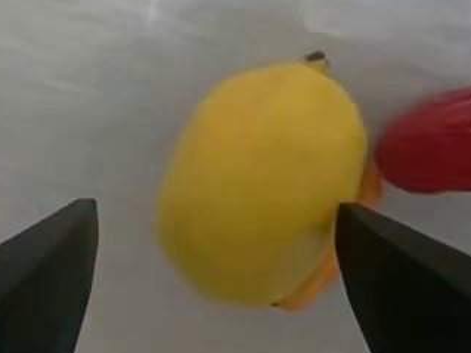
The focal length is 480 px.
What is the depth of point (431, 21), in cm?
14.1
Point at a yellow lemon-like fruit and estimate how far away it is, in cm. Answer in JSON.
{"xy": [260, 186], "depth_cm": 11.5}
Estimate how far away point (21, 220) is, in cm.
17.8
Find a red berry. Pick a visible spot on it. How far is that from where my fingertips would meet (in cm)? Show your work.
Where the fingertips would meet: pixel (221, 217), depth ≈ 10.9 cm
Red berry: pixel (459, 144), depth ≈ 13.0 cm
Forward = object depth − fingertip depth = 13.0 − 10.9 = 2.1 cm
Right of the fingertips ≈ 6.7 cm
Down from the fingertips ≈ -1.6 cm
Total distance = √(forward² + right² + down²) = √(2.1² + 6.7² + (-1.6)²) = 7.2 cm
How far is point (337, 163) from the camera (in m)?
0.116
